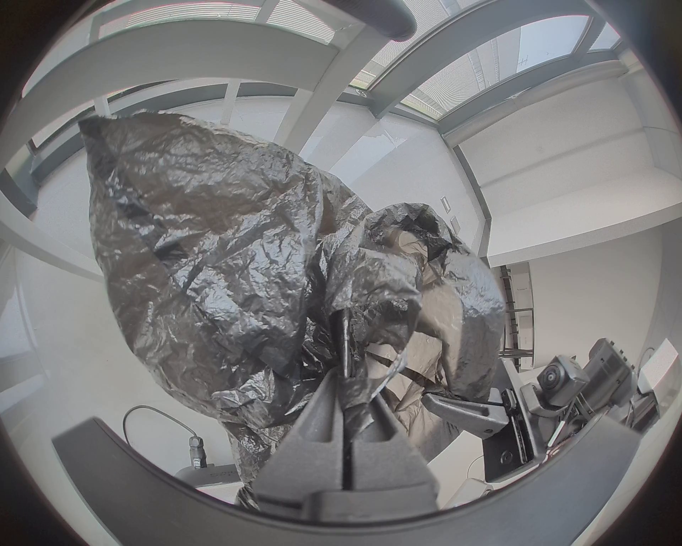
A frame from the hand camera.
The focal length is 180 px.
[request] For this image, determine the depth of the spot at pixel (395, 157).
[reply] The spot at pixel (395, 157) sits about 84.7 centimetres away.
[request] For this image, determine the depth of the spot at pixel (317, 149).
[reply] The spot at pixel (317, 149) sits about 55.9 centimetres away.
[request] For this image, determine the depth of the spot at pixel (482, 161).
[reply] The spot at pixel (482, 161) sits about 165.9 centimetres away.
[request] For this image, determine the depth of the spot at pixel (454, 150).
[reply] The spot at pixel (454, 150) sits about 179.8 centimetres away.
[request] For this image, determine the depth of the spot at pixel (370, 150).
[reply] The spot at pixel (370, 150) sits about 73.0 centimetres away.
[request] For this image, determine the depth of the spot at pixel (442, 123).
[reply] The spot at pixel (442, 123) sits about 148.7 centimetres away.
